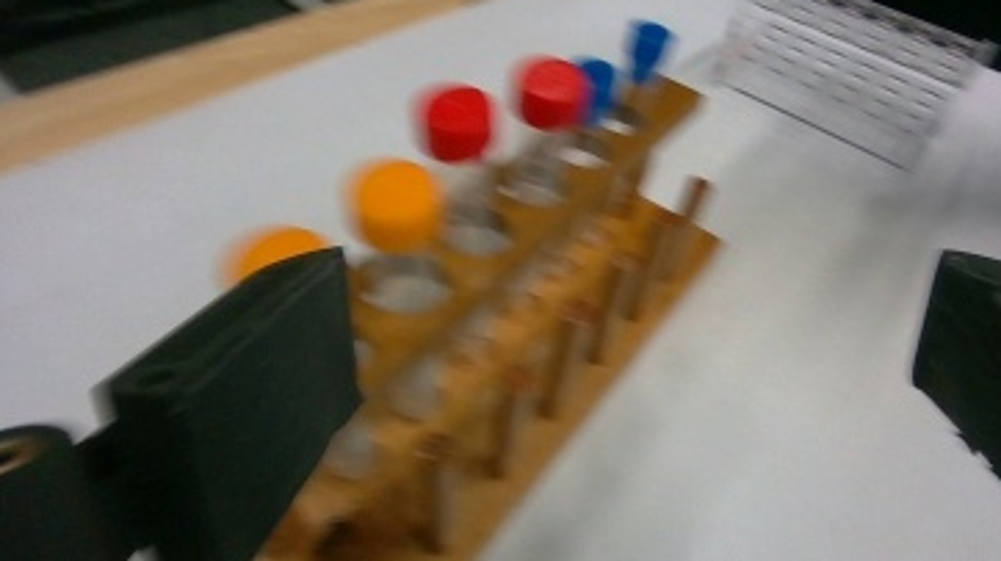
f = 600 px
If I drag the blue cap at column 648, row 42 straight toward the orange cap at column 396, row 203, which way does it move in the image, right or left?
[A] left [B] right
-> A
Would a robot that believes the orange cap at column 396, row 203 is further left than the red cap at column 554, row 87 in this view be mistaken?
[A] yes [B] no
-> B
Is `depth(the orange cap at column 396, row 203) - depth(the blue cap at column 648, row 42)` positive or negative?
[A] positive [B] negative
-> B
